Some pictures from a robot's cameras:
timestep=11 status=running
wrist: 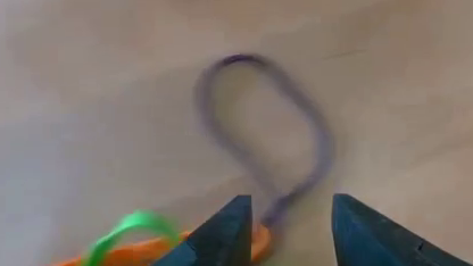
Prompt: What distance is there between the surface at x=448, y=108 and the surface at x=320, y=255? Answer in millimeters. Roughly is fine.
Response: 83

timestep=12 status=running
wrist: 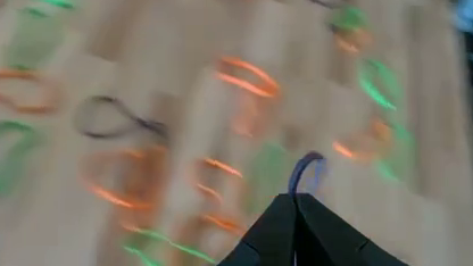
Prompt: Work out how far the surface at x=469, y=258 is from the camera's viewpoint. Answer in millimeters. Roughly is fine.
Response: 382

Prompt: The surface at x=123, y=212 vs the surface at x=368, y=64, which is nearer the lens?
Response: surface at x=123, y=212

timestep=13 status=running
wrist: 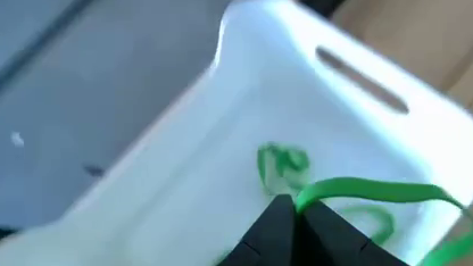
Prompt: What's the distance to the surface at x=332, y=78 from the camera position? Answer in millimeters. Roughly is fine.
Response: 191

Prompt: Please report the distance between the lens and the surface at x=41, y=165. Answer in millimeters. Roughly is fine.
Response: 1371

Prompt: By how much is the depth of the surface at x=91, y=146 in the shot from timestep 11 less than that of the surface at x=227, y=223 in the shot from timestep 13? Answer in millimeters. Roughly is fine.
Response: 93

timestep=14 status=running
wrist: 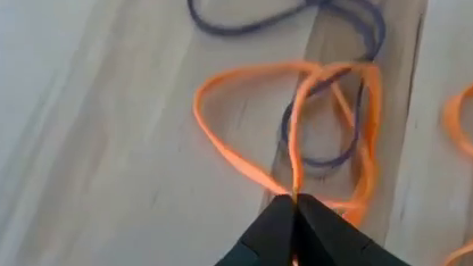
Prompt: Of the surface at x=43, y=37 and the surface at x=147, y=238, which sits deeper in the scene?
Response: surface at x=43, y=37

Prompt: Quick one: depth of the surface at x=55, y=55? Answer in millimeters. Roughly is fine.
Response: 144

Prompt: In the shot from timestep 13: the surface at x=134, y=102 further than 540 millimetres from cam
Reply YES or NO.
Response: YES

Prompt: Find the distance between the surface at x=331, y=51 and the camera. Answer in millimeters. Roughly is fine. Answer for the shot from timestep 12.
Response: 476

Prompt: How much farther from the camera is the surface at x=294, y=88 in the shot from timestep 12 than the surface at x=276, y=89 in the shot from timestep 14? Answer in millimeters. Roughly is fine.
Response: 295

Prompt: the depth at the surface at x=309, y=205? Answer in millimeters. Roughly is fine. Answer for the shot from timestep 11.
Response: 137

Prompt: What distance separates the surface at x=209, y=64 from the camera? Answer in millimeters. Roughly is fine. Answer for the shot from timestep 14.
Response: 142

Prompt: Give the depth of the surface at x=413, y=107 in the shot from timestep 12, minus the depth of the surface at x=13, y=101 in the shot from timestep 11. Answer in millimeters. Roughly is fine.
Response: 337

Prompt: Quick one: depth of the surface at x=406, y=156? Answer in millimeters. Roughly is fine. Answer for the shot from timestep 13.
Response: 200

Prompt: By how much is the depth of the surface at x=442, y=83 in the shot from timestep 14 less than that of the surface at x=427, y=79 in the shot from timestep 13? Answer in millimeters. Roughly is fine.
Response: 89

